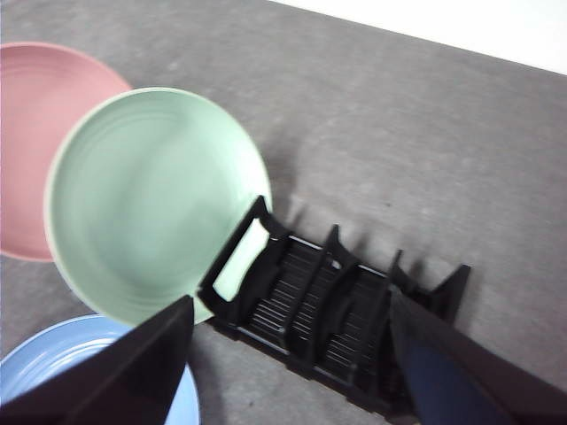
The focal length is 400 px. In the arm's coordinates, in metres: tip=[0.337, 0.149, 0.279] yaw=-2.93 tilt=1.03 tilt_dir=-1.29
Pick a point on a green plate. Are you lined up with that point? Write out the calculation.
Green plate: at (151, 204)
Where the gripper would land, going straight down: below the image
Error right in the image ≈ -0.138 m
Error up in the image ≈ 0.166 m
Image right, in the arm's axes = (cos(yaw), sin(yaw)) = (cos(-2.93), sin(-2.93)) = (-0.978, -0.210)
Image up, in the arm's axes = (-sin(yaw), cos(yaw)) = (0.210, -0.978)
Move = error right · image right + error up · image up = -0.138 · (-0.978, -0.210) + 0.166 · (0.210, -0.978) = (0.170, -0.133) m
Goal = tip + move = (0.337, 0.149) + (0.170, -0.133) = (0.507, 0.016) m
Length of the move = √(0.170² + (-0.133)²) = 0.216 m
Lined up (within 0.02 m)? 0.216 ≥ 0.02, so no
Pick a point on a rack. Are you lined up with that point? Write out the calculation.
Rack: at (332, 310)
Where the gripper would land, going straight down: below the image
Error right in the image ≈ 0.013 m
Error up in the image ≈ 0.097 m
Image right, in the arm's axes = (cos(yaw), sin(yaw)) = (cos(-2.93), sin(-2.93)) = (-0.978, -0.210)
Image up, in the arm's axes = (-sin(yaw), cos(yaw)) = (0.210, -0.978)
Move = error right · image right + error up · image up = 0.013 · (-0.978, -0.210) + 0.097 · (0.210, -0.978) = (0.008, -0.098) m
Goal = tip + move = (0.337, 0.149) + (0.008, -0.098) = (0.345, 0.051) m
Length of the move = √(0.008² + (-0.098)²) = 0.098 m
Lined up (within 0.02 m)? 0.098 ≥ 0.02, so no
